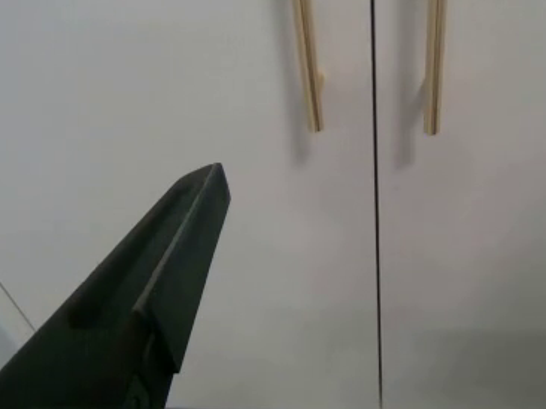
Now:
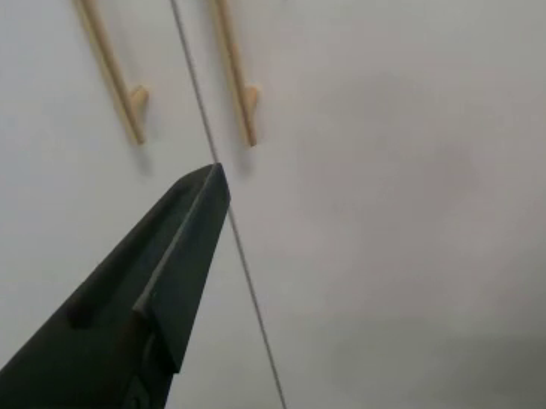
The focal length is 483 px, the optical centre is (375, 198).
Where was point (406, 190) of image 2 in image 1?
out of view
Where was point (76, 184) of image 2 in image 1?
[222, 168]
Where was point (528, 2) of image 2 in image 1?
out of view
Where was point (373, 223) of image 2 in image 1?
[514, 209]
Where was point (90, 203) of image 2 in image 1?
[231, 188]
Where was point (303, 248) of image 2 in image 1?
[437, 234]
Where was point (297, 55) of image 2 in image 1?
[485, 42]
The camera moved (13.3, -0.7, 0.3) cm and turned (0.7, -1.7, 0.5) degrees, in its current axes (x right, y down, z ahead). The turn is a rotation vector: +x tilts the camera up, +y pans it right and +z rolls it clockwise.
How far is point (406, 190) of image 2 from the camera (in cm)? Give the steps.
Same point in image 1: out of view, so can't triangulate
Depth ≈ 38.1 cm
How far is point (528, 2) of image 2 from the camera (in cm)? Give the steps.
Same point in image 1: out of view, so can't triangulate
Depth ≈ 28.7 cm
